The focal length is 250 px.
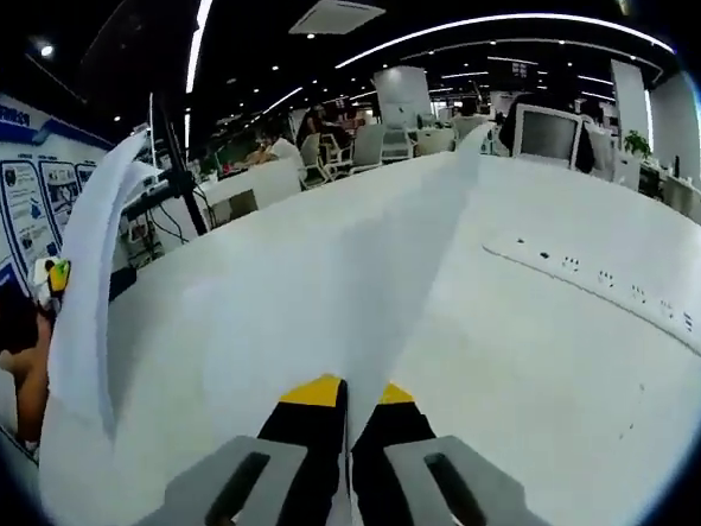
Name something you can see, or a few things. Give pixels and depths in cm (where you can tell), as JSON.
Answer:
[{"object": "white sheet", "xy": [428, 238], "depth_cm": 25.8}, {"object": "power strip", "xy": [607, 283]}, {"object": "table", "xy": [560, 382]}]

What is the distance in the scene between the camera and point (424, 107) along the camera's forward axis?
18.314ft

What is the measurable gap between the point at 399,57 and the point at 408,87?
36.38 inches

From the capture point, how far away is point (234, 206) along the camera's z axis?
1839 millimetres

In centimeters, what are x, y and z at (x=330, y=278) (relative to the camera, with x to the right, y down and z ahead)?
(-1.8, 1.4, 22.5)

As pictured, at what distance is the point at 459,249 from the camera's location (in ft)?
0.735

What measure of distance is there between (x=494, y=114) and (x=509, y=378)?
4.328m

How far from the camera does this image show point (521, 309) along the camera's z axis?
142 millimetres

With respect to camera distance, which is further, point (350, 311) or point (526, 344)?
point (350, 311)

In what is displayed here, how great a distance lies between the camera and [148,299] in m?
0.263

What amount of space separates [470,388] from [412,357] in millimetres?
40

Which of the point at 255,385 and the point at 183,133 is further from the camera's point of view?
the point at 183,133

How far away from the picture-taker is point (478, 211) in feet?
0.967

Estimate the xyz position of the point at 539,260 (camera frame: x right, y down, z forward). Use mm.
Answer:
(173, -3, 181)

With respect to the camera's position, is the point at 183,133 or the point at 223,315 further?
the point at 183,133

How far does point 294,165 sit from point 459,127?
237.1cm

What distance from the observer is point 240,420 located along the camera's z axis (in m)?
0.111

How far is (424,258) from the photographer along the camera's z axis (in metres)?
0.225
